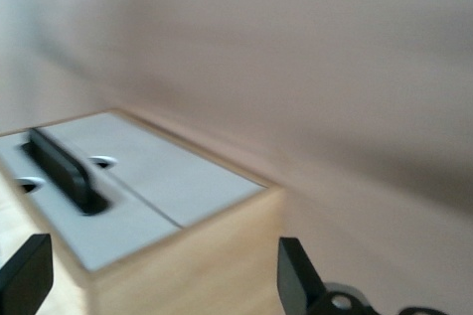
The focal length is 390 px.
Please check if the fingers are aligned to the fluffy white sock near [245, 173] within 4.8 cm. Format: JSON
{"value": null}
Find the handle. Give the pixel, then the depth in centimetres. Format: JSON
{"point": [63, 169], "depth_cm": 36.8}
